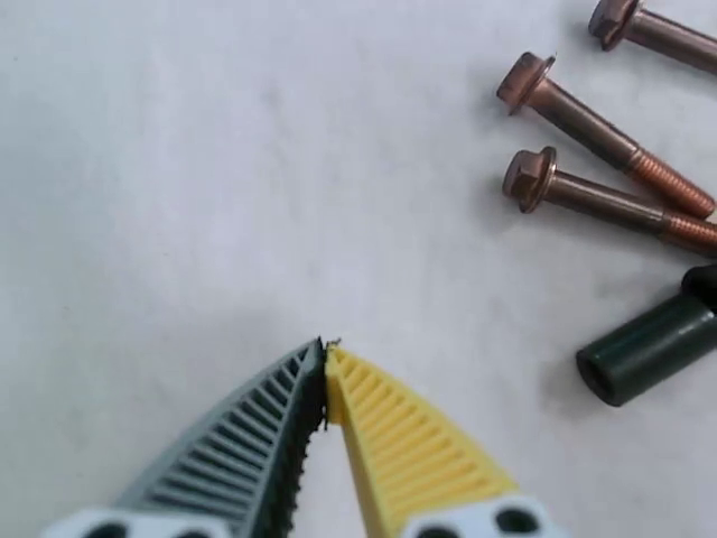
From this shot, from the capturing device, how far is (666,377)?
14.5 cm

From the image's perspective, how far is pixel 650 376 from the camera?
0.142 meters

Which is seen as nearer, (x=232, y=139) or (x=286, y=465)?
(x=286, y=465)

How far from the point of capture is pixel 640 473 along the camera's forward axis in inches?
5.77

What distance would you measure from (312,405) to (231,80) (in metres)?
0.120

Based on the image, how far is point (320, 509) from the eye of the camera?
14.5cm

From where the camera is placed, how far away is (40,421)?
15.5 centimetres

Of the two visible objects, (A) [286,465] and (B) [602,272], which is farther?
(B) [602,272]

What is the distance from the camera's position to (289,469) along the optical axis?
0.094 meters

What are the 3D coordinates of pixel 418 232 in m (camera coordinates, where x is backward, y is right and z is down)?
(-0.162, 0.019, -0.013)

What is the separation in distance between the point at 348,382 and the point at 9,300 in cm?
12.2

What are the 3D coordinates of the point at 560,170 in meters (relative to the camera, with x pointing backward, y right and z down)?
(-0.164, 0.065, -0.033)

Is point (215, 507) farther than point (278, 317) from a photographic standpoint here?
No

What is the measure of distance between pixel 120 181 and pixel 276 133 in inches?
2.14

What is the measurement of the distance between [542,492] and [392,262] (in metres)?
0.080

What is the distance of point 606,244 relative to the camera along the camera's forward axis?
0.521ft

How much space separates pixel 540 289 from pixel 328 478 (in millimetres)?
85

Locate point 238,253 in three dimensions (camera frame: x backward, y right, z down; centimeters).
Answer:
(-16.1, -3.9, -0.6)

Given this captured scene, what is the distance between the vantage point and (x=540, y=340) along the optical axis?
15.3 cm

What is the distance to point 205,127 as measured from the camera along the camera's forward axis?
6.79 inches
